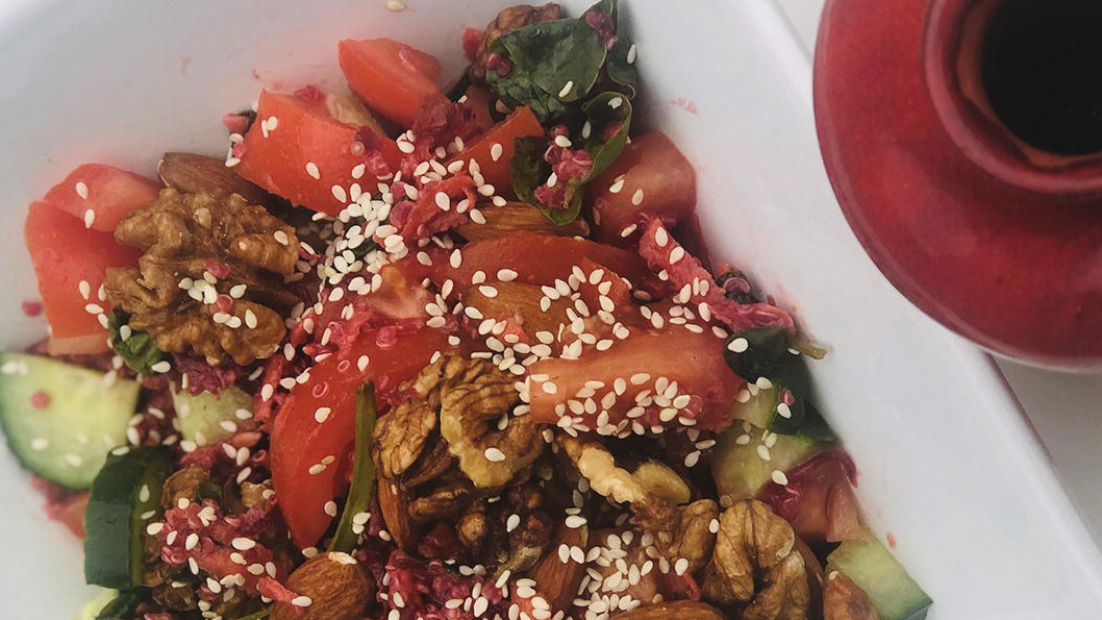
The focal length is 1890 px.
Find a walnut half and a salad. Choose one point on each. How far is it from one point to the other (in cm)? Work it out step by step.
Walnut half: at (185, 270), depth ≈ 31.7 cm
Salad: at (424, 506), depth ≈ 30.6 cm
Gap in the image plane ≈ 5.6 cm
Depth gap = 31.7 − 30.6 = 1.1 cm
Total distance = √(gap in the image plane² + depth gap²) = √(5.6² + 1.1²) = 5.7 cm
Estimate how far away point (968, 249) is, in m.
0.253
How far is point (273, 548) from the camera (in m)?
0.321
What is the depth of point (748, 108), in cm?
28.8
